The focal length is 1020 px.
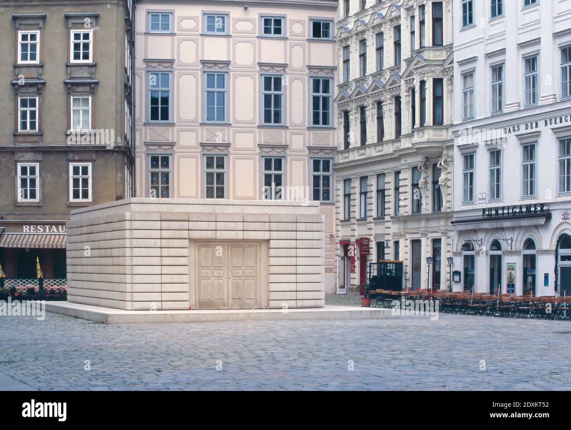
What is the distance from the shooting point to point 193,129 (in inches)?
2320

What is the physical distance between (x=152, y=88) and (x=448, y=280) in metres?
20.9

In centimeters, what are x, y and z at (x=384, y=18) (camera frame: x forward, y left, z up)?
(5547, -534, 1065)

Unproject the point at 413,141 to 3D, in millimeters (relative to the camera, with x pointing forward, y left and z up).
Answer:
(50562, -6321, 3632)

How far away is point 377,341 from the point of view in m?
22.9

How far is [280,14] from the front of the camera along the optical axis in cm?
6025

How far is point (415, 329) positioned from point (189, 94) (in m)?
34.4

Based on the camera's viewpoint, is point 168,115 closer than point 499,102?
No

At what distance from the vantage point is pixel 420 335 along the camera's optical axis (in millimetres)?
24703

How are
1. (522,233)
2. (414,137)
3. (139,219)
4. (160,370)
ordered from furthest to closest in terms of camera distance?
(414,137), (522,233), (139,219), (160,370)

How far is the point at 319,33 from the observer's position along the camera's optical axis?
61000mm

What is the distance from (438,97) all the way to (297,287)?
66.0 feet

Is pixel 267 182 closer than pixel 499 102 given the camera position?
No

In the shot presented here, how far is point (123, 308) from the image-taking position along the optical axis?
31.8m

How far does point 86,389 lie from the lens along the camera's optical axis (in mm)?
13859

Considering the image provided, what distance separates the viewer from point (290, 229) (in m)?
32.7

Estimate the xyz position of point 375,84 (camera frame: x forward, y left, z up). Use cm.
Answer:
(5603, -494, 712)

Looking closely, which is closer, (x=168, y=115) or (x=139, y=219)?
(x=139, y=219)

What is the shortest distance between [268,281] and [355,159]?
26.7 metres

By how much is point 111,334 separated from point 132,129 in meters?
34.0

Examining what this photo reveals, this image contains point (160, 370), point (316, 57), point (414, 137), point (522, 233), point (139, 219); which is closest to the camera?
point (160, 370)

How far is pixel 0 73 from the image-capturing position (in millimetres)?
50969

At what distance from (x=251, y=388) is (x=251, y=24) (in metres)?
47.9
